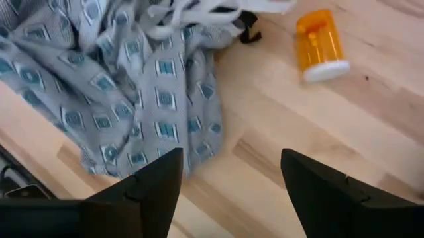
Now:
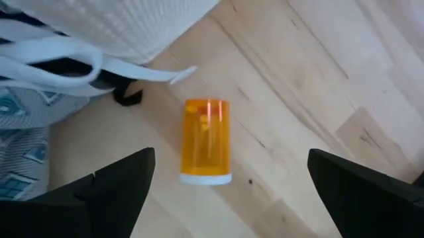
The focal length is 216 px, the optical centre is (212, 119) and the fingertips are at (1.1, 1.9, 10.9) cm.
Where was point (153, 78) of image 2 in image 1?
[271, 10]
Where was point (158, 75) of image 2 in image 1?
[274, 7]
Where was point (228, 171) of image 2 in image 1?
[345, 61]
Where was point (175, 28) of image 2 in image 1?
out of view
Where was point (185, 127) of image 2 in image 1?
[299, 46]
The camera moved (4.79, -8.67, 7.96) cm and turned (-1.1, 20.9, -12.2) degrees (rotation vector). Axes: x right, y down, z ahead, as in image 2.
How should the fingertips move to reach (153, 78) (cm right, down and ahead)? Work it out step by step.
Same point in image 1: (271, 10)
Lens distortion: small
Without the rotation = (271, 10) rotated by (1.1, -20.9, 12.2) degrees = (213, 16)
Shift in y = 16 − 78 = -62 px
Pixels from centre = 16 − 119 = -103 px
Depth = (focal length × move down − pixels from centre × move ahead) / shift = (216 × (-8.67) − (-103) × 7.96) / (-62) = (-1872.72 − (-819.88)) / (-62) = -1052.84 / (-62) = 17.0 cm
Right of the camera = (x − centre x) × depth / focal length = (153 − 212) × 17.0 / 216 = -4.6 cm
Down from the camera = (y − centre y) × depth / focal length = (78 − 119) × 17.0 / 216 = -3.2 cm
Offset = (right, down, depth) − fingertips = (-4.6, -3.2, 17.0) − (1.1, 1.9, 10.9) = (-5.7, -5.1, 6.1) cm
Between the fingers? no
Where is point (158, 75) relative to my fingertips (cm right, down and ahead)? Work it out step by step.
Same point in image 1: (274, 7)
Lens distortion: small
Without the rotation = (274, 7) rotated by (1.1, -20.9, 12.2) degrees = (216, 15)
Shift in y = 15 − 75 = -60 px
Pixels from centre = 15 − 119 = -104 px
Depth = (focal length × move down − pixels from centre × move ahead) / shift = (216 × (-8.67) − (-104) × 7.96) / (-60) = (-1872.72 − (-827.84)) / (-60) = -1044.88 / (-60) = 17.4 cm
Right of the camera = (x − centre x) × depth / focal length = (158 − 212) × 17.4 / 216 = -4.3 cm
Down from the camera = (y − centre y) × depth / focal length = (75 − 119) × 17.4 / 216 = -3.5 cm
Offset = (right, down, depth) − fingertips = (-4.3, -3.5, 17.4) − (1.1, 1.9, 10.9) = (-5.4, -5.4, 6.5) cm
Between the fingers? no
